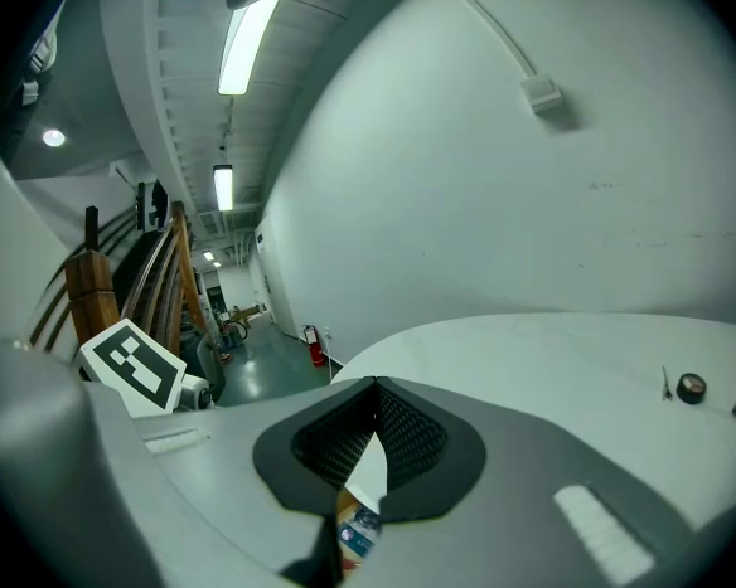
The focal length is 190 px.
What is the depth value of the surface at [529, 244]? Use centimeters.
40.1

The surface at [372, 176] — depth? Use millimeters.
776

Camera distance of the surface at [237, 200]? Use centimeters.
261.3

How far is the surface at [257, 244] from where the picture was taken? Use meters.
3.249

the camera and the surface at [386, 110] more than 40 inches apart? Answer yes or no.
no

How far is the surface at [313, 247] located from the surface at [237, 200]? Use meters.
2.345

